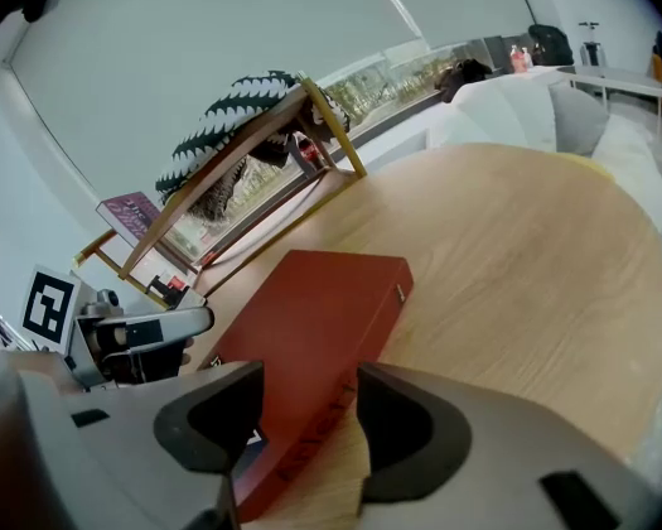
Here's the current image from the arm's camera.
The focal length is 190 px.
pixel [188, 141] depth estimate (inches)	9.7
camera proximity pixel [367, 100] vs pixel [324, 111]	pixel [324, 111]
pixel [233, 232] z distance from camera (inches)	37.5
pixel [227, 375]/pixel [341, 418] farther from lens	pixel [341, 418]
pixel [336, 338] distance from lens (inches)	5.1
Euclidean distance pixel [367, 100] to pixel [227, 375] (inches)	49.8
range pixel [341, 418] to pixel [233, 232] (inches)	40.9
